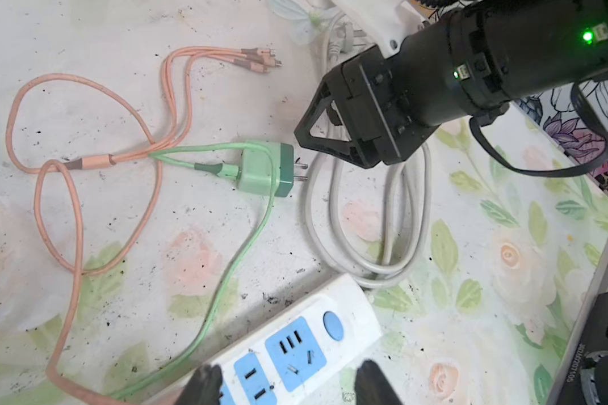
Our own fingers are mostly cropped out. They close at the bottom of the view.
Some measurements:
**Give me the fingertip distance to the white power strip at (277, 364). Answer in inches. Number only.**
6.9

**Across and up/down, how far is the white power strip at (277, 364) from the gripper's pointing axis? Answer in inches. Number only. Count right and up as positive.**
-0.2, -5.3

